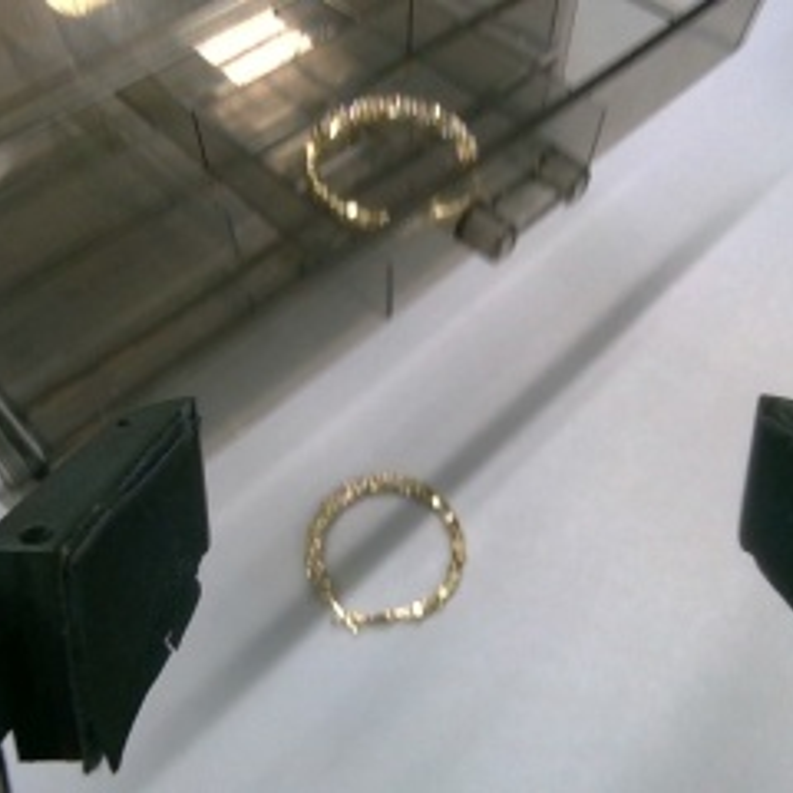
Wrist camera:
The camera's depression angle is 58 degrees.
